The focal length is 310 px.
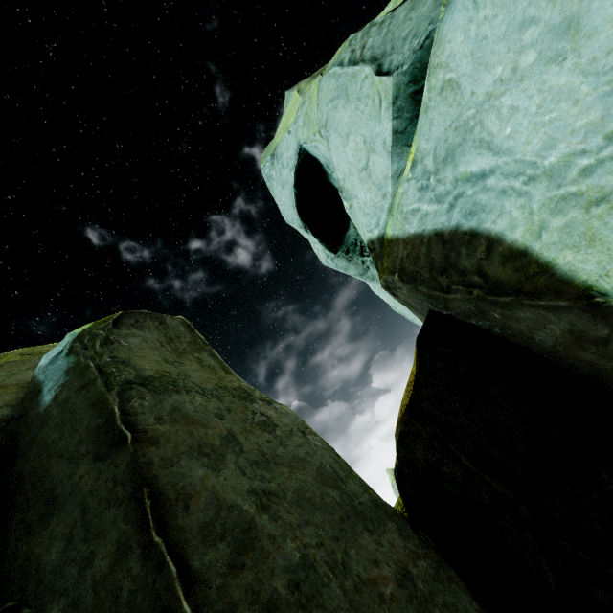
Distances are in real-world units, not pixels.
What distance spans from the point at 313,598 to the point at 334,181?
10.7 feet

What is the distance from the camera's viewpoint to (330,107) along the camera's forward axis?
6.55 feet

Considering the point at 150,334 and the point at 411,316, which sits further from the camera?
the point at 411,316

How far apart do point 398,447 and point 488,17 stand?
2095 mm

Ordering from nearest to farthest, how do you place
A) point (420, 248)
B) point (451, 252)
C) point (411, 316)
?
1. point (451, 252)
2. point (420, 248)
3. point (411, 316)

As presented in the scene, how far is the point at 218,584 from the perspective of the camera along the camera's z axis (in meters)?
1.05

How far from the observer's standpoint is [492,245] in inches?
53.2

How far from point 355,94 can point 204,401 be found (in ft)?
6.64

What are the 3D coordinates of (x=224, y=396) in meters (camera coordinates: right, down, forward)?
(-0.55, 0.60, 2.05)

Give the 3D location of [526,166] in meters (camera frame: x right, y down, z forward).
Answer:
(0.83, -0.53, 1.16)

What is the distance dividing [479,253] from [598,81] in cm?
66

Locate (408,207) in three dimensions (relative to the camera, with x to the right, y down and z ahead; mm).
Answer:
(559, -543, 1679)

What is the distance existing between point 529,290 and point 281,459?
57.6 inches

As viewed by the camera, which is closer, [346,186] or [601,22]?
[601,22]

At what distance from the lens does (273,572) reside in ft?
3.77

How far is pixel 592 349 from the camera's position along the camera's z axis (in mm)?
1160

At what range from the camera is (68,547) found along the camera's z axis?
3.79 feet

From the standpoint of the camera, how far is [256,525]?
1.28 metres

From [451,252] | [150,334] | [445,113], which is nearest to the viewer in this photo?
[445,113]

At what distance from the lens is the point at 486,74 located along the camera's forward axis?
1125 mm

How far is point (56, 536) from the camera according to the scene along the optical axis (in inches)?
46.9

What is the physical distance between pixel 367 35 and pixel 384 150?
676mm

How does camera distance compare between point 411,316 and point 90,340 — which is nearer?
point 90,340
